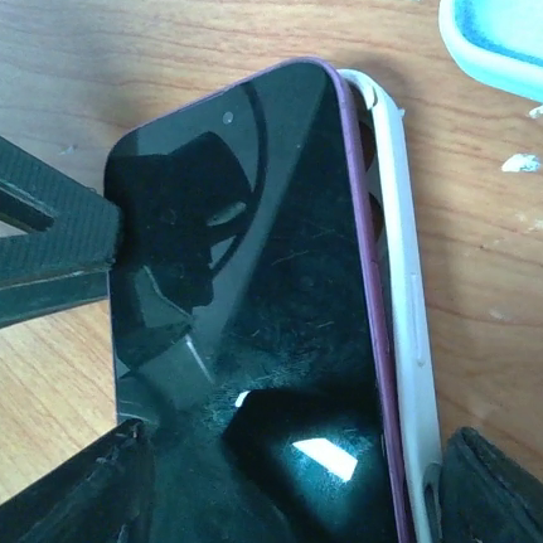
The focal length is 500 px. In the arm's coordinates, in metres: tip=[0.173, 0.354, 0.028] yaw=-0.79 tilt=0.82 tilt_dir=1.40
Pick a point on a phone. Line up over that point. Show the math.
Phone: pixel (256, 363)
Going straight down, the gripper lands at: (307, 441)
Offset right in the image ≈ -0.013 m
Offset up in the image ≈ 0.015 m
Image right, in the arm's axes = (cos(yaw), sin(yaw)) = (cos(-0.79), sin(-0.79)) = (0.704, -0.710)
Image up, in the arm's axes = (-sin(yaw), cos(yaw)) = (0.710, 0.704)
Move = offset right * image right + offset up * image up = -0.013 * (0.704, -0.710) + 0.015 * (0.710, 0.704) = (0.001, 0.020) m
New position = tip + move = (0.173, 0.354) + (0.001, 0.020) = (0.174, 0.374) m
Length of the move = sqrt(0.001^2 + 0.020^2) = 0.02002 m
Lined up already (within 0.02 m)? 0.02002 >= 0.02, so no
